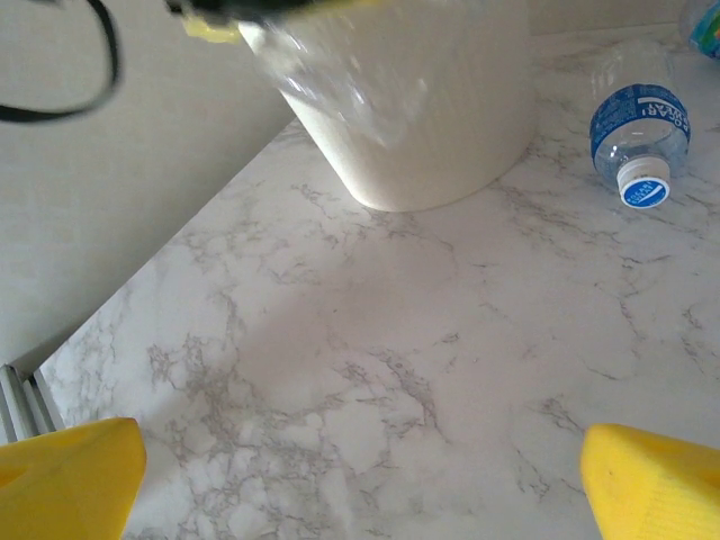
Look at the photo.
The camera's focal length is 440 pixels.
Should someone behind the camera, looking the same way, grab the blue-capped bottle at pixel (638, 124) with their left or right hand to avoid reaching across their body? Answer: right
If I crop the image to keep only what lies right of the gripper, will the white cap at pixel (644, 179) still be in the crop? Answer: yes
